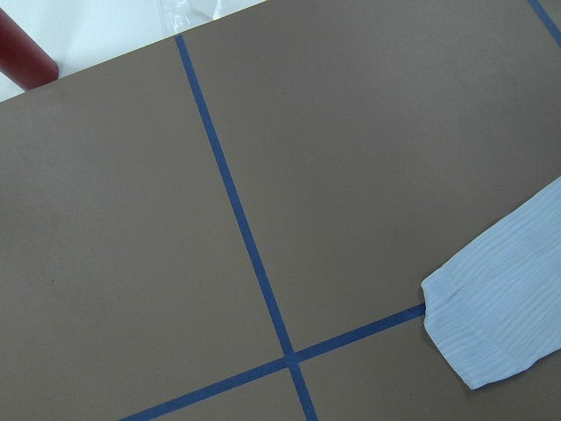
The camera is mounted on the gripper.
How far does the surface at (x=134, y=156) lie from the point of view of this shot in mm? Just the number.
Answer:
463
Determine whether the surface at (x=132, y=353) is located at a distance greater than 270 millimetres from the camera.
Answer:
Yes.
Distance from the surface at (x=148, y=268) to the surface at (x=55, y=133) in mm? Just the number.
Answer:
206
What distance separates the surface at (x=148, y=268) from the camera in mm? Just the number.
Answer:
426
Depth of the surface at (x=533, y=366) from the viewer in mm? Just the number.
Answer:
368
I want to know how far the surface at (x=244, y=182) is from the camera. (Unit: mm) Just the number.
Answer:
442
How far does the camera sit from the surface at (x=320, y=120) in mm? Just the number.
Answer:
453
